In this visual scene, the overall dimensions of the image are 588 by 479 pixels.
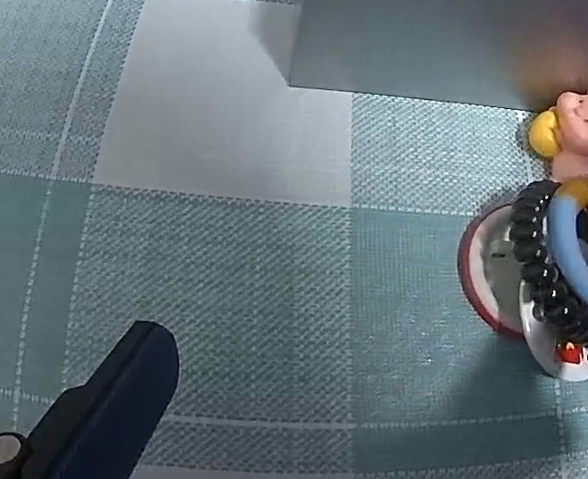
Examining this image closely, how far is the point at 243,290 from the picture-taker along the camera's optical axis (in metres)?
0.142

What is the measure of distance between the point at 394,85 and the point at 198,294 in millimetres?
85

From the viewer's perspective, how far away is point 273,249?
146 mm

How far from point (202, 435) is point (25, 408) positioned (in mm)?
47

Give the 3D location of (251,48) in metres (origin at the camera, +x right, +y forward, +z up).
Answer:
(-0.015, 0.169, 0.060)

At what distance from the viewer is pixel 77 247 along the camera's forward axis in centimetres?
14.0

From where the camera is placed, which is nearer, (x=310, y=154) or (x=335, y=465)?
(x=335, y=465)

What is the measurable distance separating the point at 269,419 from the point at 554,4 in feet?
0.422

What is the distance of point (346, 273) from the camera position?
146mm

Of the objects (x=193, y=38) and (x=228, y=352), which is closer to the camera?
(x=228, y=352)

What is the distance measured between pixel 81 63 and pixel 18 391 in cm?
9.9

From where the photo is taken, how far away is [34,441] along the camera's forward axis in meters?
0.076

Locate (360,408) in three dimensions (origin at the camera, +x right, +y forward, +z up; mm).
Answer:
(15, 133, -43)

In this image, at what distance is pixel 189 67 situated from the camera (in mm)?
164

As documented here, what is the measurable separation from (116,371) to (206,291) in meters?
0.049

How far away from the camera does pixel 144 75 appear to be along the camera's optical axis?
16.1cm

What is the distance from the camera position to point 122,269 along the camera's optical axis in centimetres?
14.0

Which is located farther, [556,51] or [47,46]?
[47,46]

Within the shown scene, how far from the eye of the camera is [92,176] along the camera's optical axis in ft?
0.485

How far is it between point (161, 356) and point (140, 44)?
0.344ft

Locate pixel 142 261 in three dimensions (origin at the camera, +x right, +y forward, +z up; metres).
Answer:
(-0.040, 0.141, -0.006)
